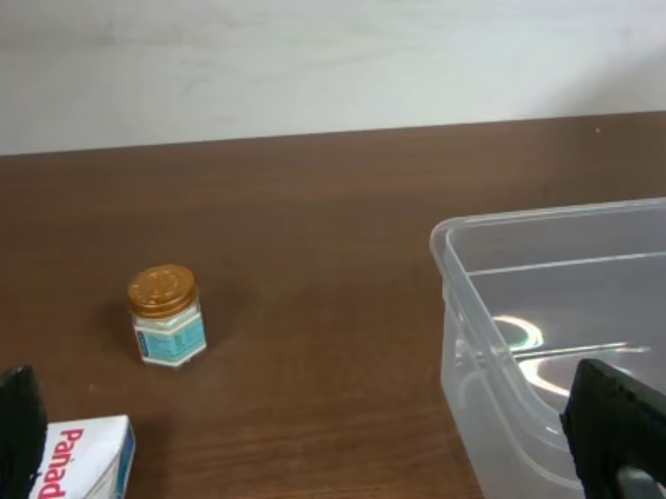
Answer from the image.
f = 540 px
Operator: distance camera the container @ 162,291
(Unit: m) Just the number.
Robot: 0.308
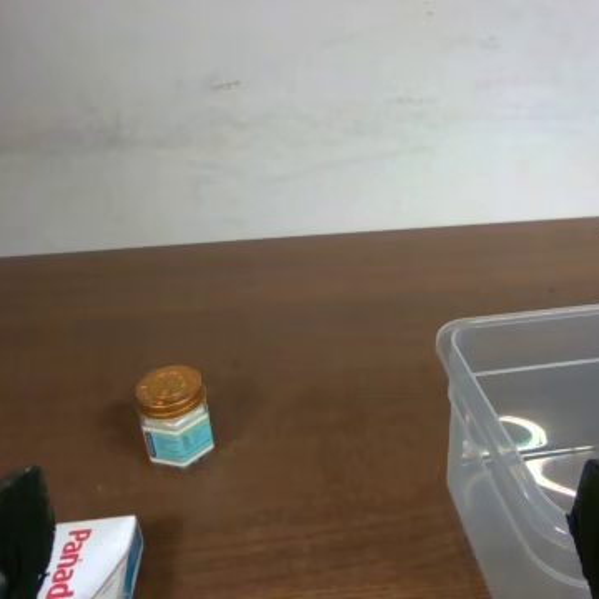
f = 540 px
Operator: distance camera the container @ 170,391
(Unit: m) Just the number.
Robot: 0.308
